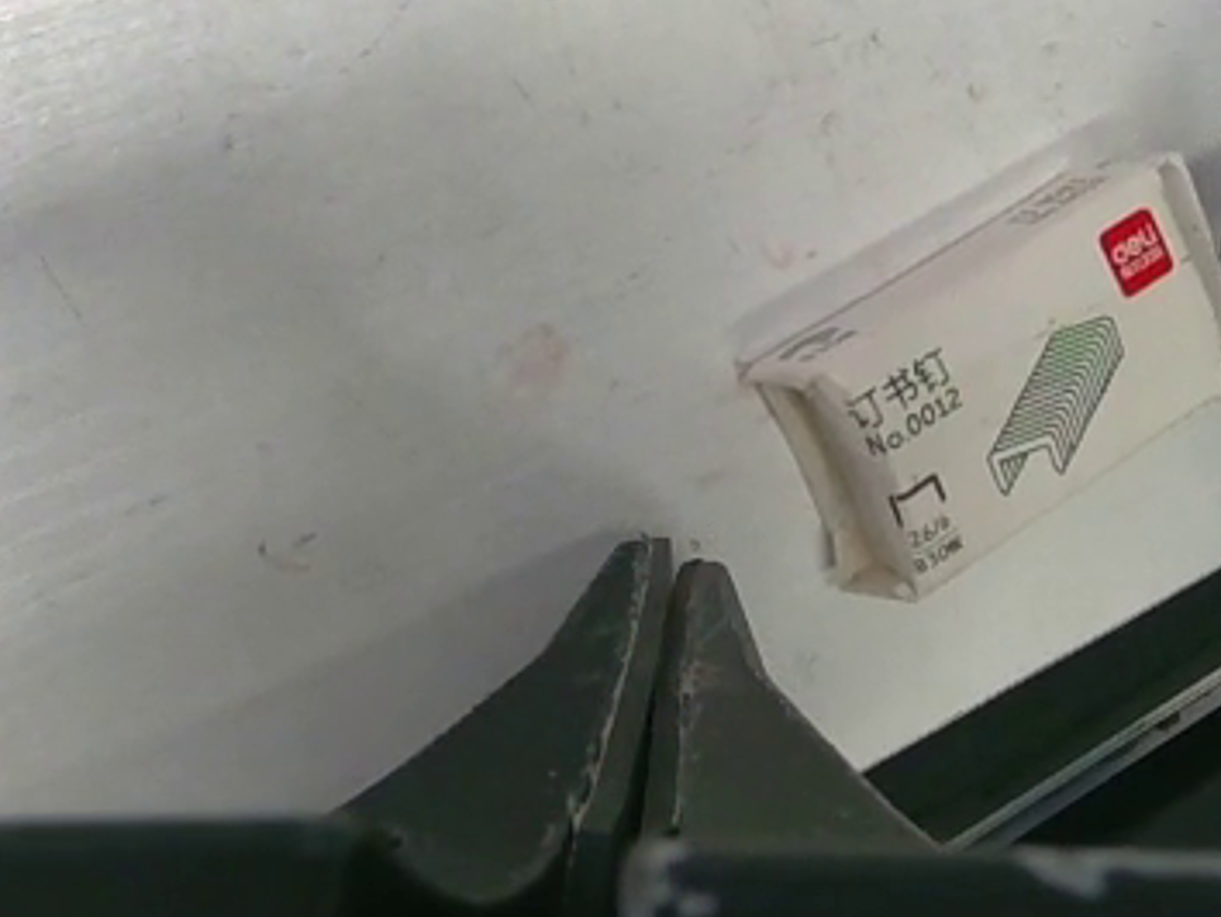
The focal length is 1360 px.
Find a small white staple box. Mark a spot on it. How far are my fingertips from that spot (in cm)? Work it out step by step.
Where the fingertips would meet: at (671, 585), depth: about 14.9 cm
Small white staple box: at (957, 398), depth: about 14.9 cm
Forward = object depth - fingertip depth = 14.9 - 14.9 = 0.0 cm
Right of the fingertips: about 3.1 cm
Down from the fingertips: about -2.1 cm
Total distance = sqrt(forward^2 + right^2 + down^2) = sqrt(0.0^2 + 3.1^2 + (-2.1)^2) = 3.7 cm
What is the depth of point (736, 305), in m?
0.156
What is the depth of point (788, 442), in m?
0.159
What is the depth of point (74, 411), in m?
0.128
